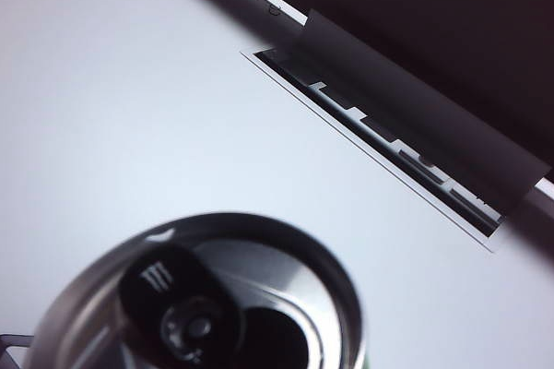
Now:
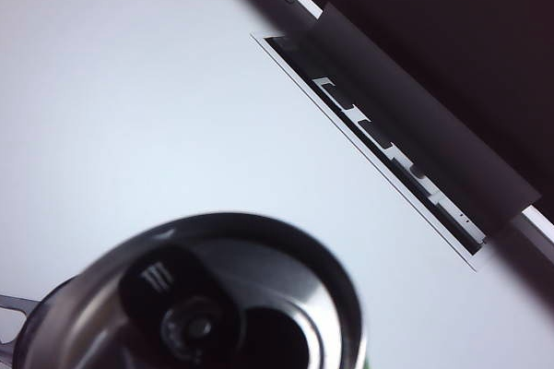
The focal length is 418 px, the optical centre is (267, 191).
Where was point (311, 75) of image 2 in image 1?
[304, 81]
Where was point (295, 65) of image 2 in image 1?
[287, 74]
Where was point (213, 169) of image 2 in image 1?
[216, 187]
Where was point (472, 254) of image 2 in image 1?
[487, 236]
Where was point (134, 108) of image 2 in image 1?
[134, 140]
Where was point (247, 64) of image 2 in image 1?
[239, 81]
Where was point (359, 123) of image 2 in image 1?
[362, 120]
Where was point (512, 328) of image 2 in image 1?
[539, 306]
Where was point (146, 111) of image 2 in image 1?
[145, 141]
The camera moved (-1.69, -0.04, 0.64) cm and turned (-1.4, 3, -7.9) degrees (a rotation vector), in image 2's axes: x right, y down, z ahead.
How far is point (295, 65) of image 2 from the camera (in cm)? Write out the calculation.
In image 1: (287, 74)
Lens distortion: small
With the camera's turn undone = (287, 74) rotated by (1.4, -3, 7.9) degrees = (282, 66)
Disparity in x = 282 - 295 = -13 px
Pixels from centre = 282 - 267 = 15 px
Depth = (focal length * move right - pixels from centre * move ahead) / disparity = (418 * (-1.69) - 15 * 0.64) / (-13) = (-706.42 - 9.6) / (-13) = -716.02 / (-13) = 55.1 cm
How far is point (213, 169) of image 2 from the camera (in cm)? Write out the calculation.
In image 1: (216, 187)
Lens distortion: small
With the camera's turn undone = (216, 187) rotated by (1.4, -3, 7.9) degrees = (195, 168)
Disparity in x = 195 - 213 = -18 px
Pixels from centre = 195 - 267 = -72 px
Depth = (focal length * move right - pixels from centre * move ahead) / disparity = (418 * (-1.69) - (-72) * 0.64) / (-18) = (-706.42 - (-46.08)) / (-18) = -660.34 / (-18) = 36.7 cm
